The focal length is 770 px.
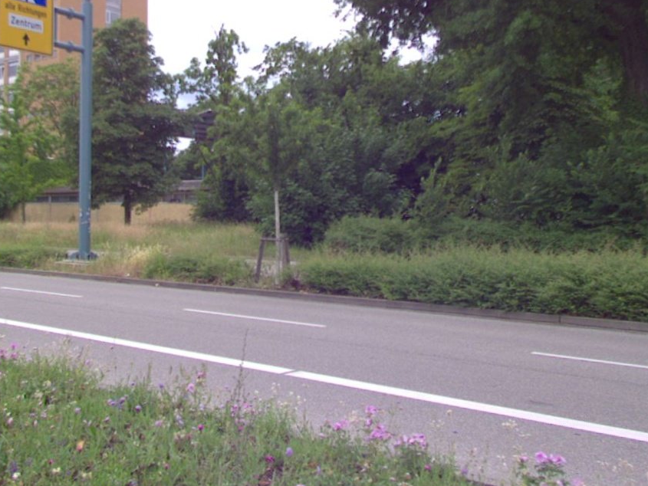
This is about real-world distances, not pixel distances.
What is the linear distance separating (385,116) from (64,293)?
22453mm

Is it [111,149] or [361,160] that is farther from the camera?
[111,149]

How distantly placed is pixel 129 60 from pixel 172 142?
482 centimetres

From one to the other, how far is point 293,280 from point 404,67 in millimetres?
21852

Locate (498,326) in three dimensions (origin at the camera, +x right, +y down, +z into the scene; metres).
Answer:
(2.49, 1.16, 11.38)

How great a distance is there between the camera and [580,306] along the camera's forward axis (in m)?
12.1

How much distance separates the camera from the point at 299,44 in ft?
112

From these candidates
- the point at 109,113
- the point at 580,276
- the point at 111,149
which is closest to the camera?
the point at 580,276

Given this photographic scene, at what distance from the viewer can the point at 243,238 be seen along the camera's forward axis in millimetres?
32548

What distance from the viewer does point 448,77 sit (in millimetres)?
34790

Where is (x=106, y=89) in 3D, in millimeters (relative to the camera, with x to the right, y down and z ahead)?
(-11669, -7994, 39854)

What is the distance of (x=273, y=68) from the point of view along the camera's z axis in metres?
37.9

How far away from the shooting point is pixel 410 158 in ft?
104

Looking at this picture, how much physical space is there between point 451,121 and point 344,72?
342 inches

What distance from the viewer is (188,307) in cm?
1336

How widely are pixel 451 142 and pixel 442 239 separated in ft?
38.9

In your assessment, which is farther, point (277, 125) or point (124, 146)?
point (124, 146)

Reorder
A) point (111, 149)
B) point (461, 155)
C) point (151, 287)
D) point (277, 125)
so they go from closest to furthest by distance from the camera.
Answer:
point (277, 125) < point (151, 287) < point (461, 155) < point (111, 149)

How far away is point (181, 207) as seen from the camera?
4900 centimetres

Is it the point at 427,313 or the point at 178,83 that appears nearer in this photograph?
the point at 427,313

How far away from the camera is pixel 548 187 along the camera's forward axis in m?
19.8

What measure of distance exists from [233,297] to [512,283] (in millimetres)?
5773

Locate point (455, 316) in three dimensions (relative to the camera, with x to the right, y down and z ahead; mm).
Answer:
(2087, 1146, 12647)
